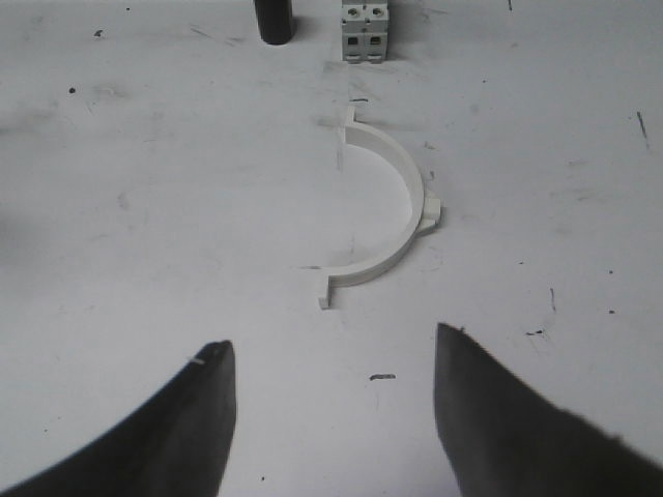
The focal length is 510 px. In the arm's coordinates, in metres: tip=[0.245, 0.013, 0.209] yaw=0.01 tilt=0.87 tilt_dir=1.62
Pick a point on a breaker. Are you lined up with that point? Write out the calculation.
Breaker: pixel (365, 18)
Going straight down, the gripper lands at: (359, 462)
Gap right in the image ≈ 0.018 m
Gap up in the image ≈ 0.302 m
Image right, in the arm's axes = (cos(yaw), sin(yaw)) = (cos(0.01), sin(0.01)) = (1.000, 0.010)
Image up, in the arm's axes = (-sin(yaw), cos(yaw)) = (-0.010, 1.000)
Move = gap right · image right + gap up · image up = 0.018 · (1.000, 0.010) + 0.302 · (-0.010, 1.000) = (0.015, 0.302) m
Goal = tip + move = (0.245, 0.013) + (0.015, 0.302) = (0.260, 0.315) m
Distance to move = √(0.015² + 0.302²) = 0.302 m
Lined up (within 0.02 m)? 0.302 ≥ 0.02, so no
